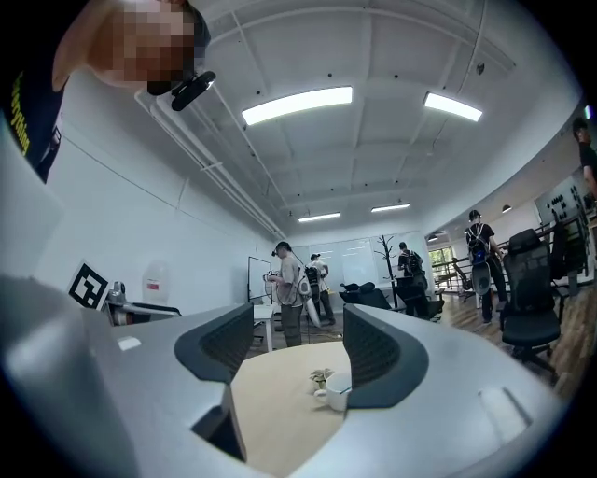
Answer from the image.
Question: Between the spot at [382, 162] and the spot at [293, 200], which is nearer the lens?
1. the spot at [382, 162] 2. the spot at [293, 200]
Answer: 1. the spot at [382, 162]

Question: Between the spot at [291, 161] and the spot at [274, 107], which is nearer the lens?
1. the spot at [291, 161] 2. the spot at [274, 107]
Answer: 2. the spot at [274, 107]

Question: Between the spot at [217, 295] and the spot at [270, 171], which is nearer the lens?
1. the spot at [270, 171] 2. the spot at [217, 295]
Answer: 2. the spot at [217, 295]

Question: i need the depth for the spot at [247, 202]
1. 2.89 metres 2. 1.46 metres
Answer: 1. 2.89 metres

